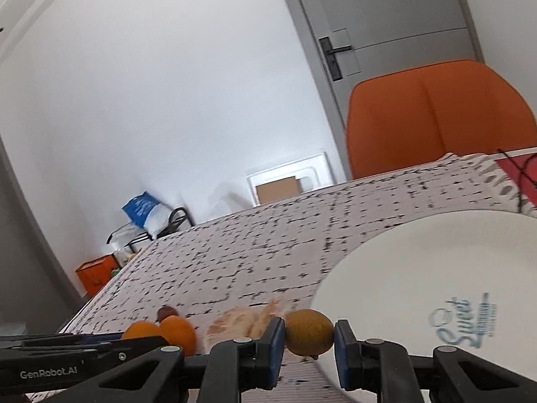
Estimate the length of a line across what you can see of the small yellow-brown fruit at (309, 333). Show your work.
Actual span ≈ 2.0 cm
Opposite edges: (309, 309), (309, 356)
Apparent span = 356 - 309 = 47 px
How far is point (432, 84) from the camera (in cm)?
71.8
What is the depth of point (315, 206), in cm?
50.1
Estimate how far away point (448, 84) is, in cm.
70.3
